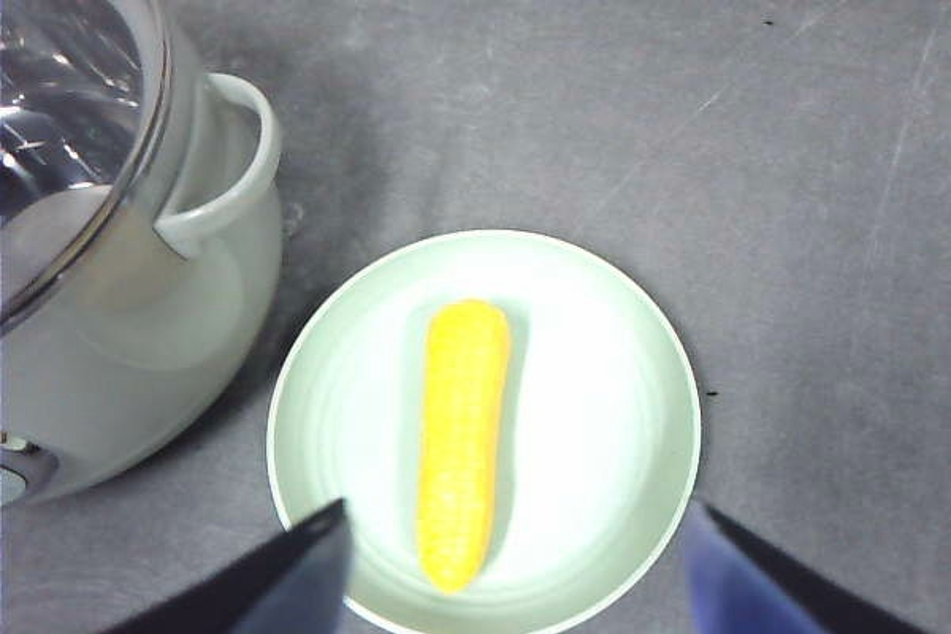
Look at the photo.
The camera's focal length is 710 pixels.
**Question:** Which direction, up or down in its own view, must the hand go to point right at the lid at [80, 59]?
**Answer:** up

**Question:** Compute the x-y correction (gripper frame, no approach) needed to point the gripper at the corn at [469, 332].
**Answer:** left 23 millimetres; down 27 millimetres

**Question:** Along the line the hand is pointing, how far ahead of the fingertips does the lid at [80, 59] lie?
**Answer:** 268 millimetres

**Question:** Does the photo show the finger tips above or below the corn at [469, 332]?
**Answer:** below

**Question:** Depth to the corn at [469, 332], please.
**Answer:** 330 millimetres

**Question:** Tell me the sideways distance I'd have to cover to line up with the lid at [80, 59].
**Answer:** left 215 millimetres

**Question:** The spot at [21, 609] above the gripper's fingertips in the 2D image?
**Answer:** no

